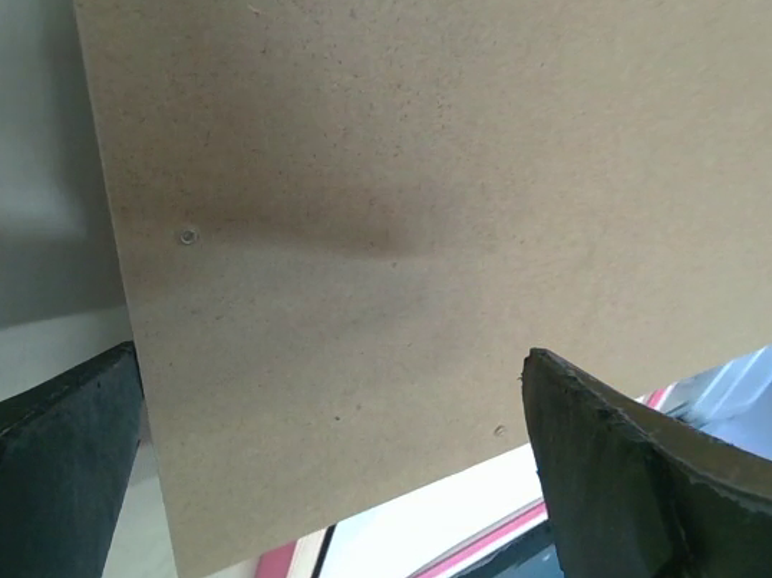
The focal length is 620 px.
1. In this image, is the brown board at 574,129 less than 5.5 inches from the tips of the fingers? True or false?
true
